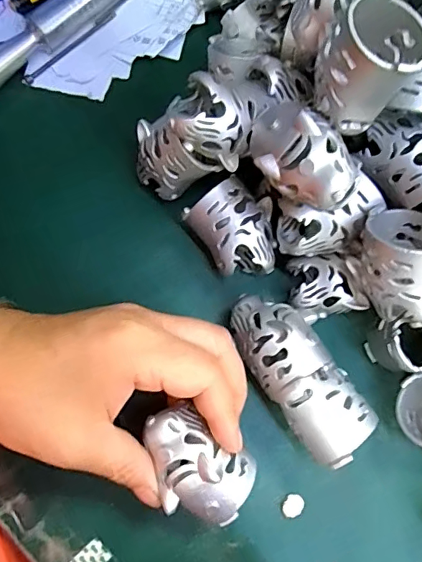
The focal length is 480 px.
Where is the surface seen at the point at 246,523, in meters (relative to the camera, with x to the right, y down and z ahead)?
(0.019, 0.127, 0.262)

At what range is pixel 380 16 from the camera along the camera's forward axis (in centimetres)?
19.7

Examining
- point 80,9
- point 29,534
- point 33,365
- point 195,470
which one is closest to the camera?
point 33,365

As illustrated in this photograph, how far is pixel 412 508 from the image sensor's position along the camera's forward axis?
268 mm

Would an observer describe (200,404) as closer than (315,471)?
Yes

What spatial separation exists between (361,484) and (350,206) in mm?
153

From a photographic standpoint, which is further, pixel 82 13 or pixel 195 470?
pixel 82 13

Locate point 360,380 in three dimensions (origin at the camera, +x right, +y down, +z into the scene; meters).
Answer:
(0.088, 0.058, 0.283)

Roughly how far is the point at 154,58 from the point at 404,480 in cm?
29.5

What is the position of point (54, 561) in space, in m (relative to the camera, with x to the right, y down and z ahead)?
(-0.077, 0.138, 0.252)

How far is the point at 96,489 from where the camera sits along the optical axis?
10.23 inches

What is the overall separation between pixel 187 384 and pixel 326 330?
0.374 feet

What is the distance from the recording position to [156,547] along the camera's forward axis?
0.256 metres

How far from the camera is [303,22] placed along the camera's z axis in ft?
0.708

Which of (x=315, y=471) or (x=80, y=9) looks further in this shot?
(x=80, y=9)

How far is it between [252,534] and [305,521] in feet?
0.096

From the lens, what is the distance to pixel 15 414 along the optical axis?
0.648 ft

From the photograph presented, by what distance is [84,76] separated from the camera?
0.305 meters

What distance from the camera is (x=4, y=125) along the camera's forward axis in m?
0.301

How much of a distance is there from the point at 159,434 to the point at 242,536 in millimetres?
82

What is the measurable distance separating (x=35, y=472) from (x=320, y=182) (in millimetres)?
204

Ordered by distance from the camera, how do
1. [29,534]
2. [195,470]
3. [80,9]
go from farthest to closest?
[80,9] → [29,534] → [195,470]

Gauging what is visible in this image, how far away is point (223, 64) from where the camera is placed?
0.259 meters
